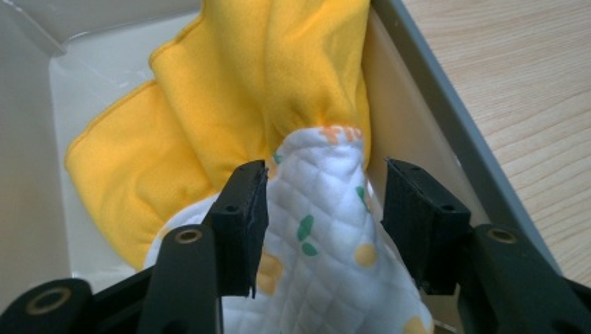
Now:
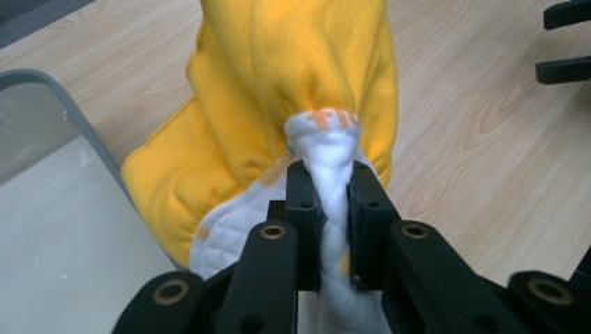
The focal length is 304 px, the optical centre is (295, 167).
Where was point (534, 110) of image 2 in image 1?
out of view
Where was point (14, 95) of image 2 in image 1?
out of view
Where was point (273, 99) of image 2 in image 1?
moved
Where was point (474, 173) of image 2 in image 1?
out of view
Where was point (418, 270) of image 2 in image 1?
on the gripper
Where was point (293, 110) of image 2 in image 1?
moved
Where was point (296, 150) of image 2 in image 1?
moved
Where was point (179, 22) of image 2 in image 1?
out of view
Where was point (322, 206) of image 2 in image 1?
moved
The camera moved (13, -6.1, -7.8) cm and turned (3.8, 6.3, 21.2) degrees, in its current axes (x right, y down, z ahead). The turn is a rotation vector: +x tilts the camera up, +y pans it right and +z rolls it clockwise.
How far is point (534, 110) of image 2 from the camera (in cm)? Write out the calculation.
Same point in image 1: out of view, so can't triangulate
Depth by eye ~ 32.9 cm
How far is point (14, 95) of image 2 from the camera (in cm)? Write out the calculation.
Same point in image 1: out of view, so can't triangulate
Depth by eye ~ 24.5 cm
